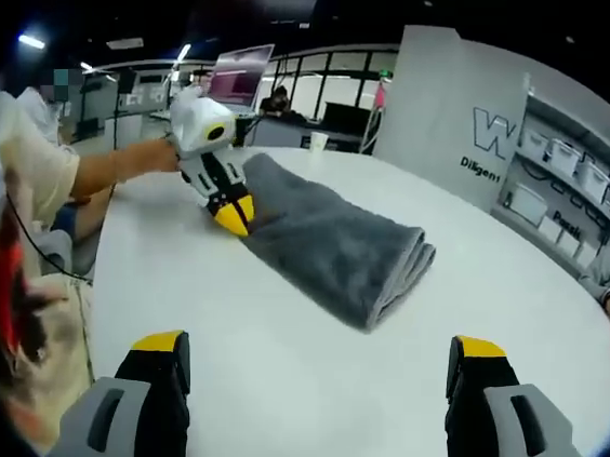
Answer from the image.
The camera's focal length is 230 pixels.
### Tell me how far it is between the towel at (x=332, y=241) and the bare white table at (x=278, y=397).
around 17 cm

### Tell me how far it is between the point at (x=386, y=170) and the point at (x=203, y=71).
around 608 cm

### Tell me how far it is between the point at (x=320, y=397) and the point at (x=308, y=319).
around 8 cm

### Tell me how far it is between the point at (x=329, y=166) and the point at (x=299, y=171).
around 16 cm

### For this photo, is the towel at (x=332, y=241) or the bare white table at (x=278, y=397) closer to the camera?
the bare white table

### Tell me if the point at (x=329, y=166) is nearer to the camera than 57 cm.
no

